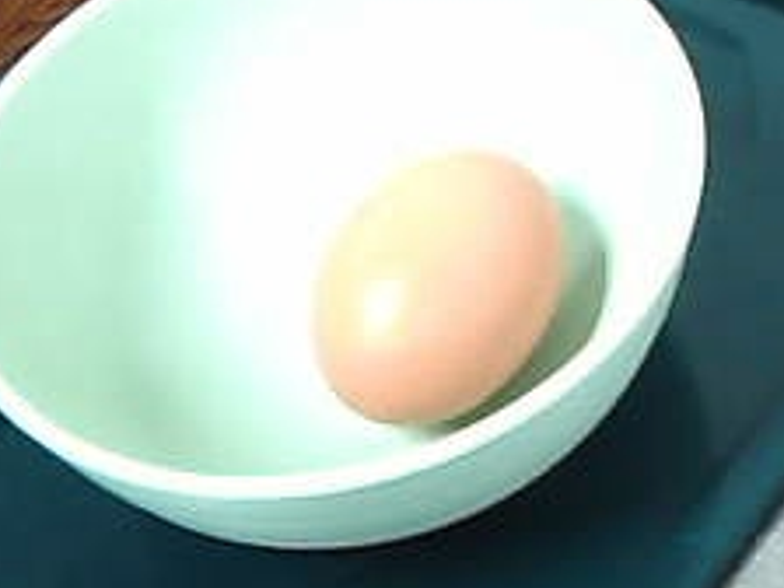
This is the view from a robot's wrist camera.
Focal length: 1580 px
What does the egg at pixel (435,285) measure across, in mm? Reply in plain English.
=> The width across the egg at pixel (435,285) works out to 42 millimetres.
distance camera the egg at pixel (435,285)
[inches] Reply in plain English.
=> From where the picture was taken, the egg at pixel (435,285) is about 11 inches away.
